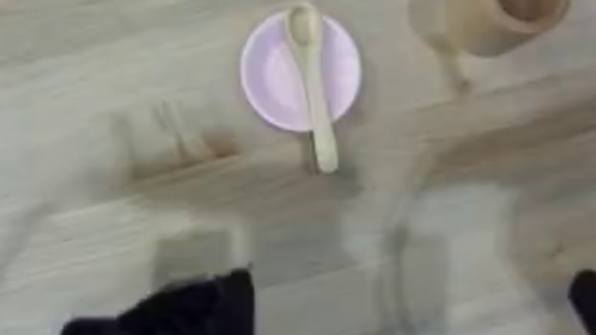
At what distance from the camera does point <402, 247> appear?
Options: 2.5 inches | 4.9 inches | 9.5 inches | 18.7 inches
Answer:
18.7 inches
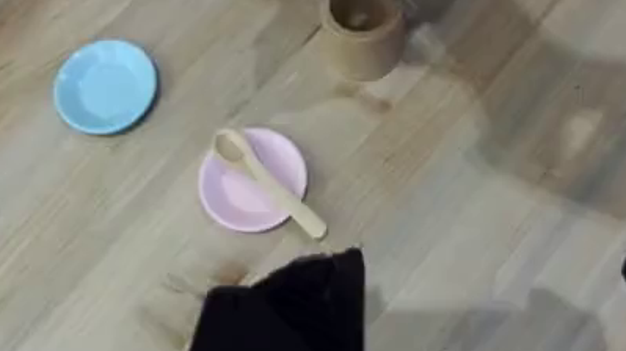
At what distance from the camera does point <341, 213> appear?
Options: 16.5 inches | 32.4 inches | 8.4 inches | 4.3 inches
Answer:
16.5 inches
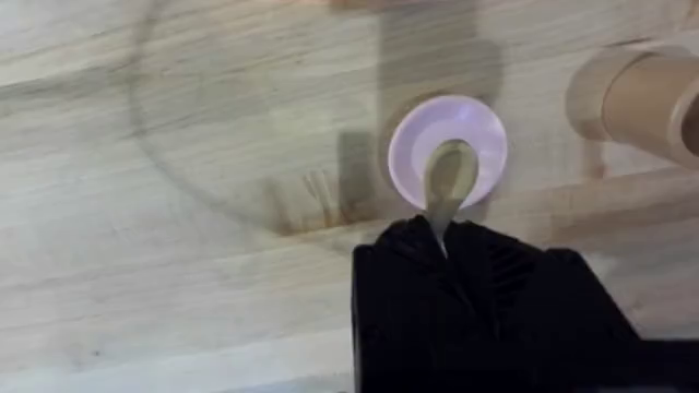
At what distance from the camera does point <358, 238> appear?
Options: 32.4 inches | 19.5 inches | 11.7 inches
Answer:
11.7 inches
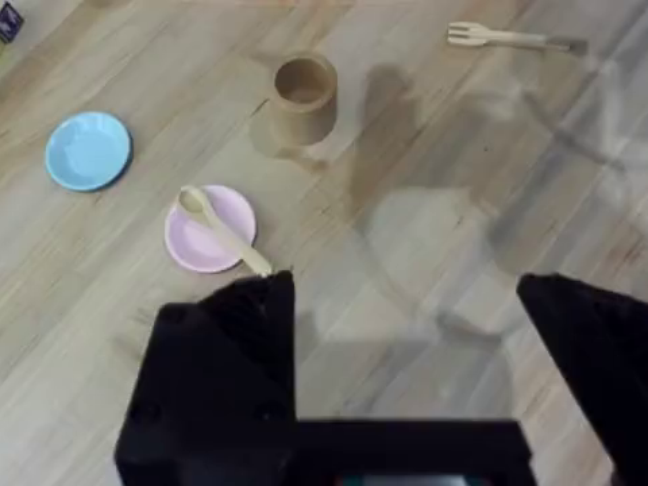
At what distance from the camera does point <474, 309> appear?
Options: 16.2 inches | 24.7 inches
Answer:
16.2 inches
